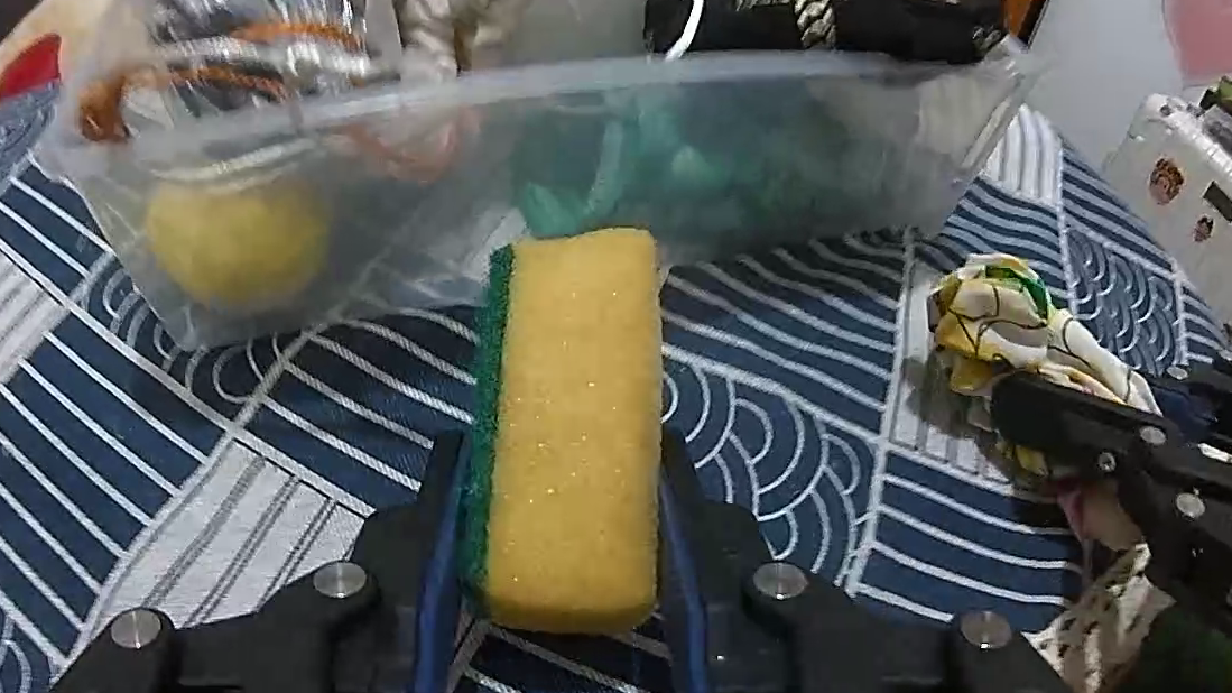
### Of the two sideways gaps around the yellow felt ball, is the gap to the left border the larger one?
No.

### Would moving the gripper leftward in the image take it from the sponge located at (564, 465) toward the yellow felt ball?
Yes.

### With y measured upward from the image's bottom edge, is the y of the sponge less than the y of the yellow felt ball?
Yes.

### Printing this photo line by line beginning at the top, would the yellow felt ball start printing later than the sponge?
No.

